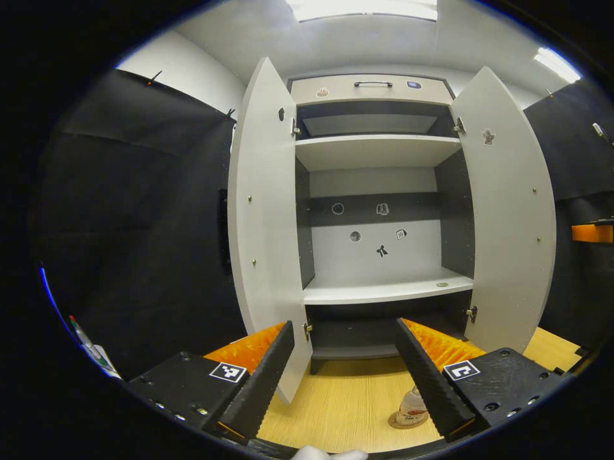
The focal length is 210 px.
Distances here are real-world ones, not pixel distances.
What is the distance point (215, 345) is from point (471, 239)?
4.153 ft

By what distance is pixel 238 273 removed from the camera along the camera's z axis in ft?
0.775

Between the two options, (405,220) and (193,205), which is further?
(193,205)

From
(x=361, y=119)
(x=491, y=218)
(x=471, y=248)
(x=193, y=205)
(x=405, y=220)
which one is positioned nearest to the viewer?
(x=491, y=218)

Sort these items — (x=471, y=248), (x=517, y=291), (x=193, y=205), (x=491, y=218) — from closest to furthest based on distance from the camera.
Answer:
1. (x=517, y=291)
2. (x=491, y=218)
3. (x=471, y=248)
4. (x=193, y=205)

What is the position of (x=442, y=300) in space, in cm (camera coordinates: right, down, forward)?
(48.0, 29.9, 59.6)

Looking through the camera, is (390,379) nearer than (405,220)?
Yes

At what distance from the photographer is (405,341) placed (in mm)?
106

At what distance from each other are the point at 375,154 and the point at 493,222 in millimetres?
393

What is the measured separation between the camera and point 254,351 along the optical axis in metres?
0.104

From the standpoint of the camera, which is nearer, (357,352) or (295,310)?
(295,310)

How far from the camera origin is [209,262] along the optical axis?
3.206 feet

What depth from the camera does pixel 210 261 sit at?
0.988m

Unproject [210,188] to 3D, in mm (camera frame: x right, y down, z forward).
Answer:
(-520, -247, 996)

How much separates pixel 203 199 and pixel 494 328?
4.091ft

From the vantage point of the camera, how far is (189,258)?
2.829 feet

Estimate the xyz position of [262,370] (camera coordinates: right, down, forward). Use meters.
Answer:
(-0.028, 0.080, 0.081)

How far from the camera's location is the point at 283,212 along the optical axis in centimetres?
39.4

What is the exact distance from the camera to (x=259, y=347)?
11.0 centimetres

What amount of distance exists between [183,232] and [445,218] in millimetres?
1077

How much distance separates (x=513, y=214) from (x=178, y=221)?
113.0 centimetres

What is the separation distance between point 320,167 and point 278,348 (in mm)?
659

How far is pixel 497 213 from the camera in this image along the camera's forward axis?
29.7cm
